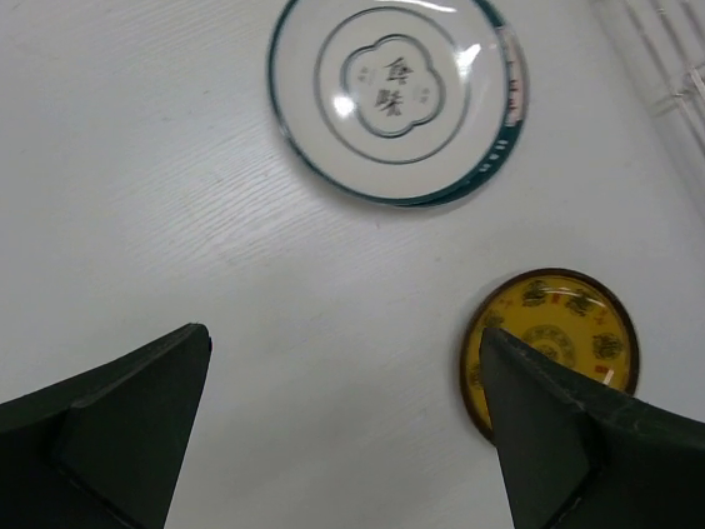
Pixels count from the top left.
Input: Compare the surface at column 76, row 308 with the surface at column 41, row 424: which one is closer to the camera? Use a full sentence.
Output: Comparing the surface at column 76, row 308 and the surface at column 41, row 424, the smaller distance from the camera belongs to the surface at column 41, row 424.
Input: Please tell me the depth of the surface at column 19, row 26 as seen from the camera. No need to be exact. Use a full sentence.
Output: The estimated depth of the surface at column 19, row 26 from the camera is 36 centimetres.
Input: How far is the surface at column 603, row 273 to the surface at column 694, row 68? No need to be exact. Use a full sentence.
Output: distance from the surface at column 603, row 273 to the surface at column 694, row 68 is roughly 20 centimetres
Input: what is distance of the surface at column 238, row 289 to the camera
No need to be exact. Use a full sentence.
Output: From where the picture was taken, the surface at column 238, row 289 is about 37 centimetres away.
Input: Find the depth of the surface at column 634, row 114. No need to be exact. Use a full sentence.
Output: The surface at column 634, row 114 has a depth from the camera of 41 centimetres.
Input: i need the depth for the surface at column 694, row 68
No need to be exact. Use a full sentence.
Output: The estimated depth of the surface at column 694, row 68 from the camera is 42 centimetres.
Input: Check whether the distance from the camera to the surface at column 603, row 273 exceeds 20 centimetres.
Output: yep
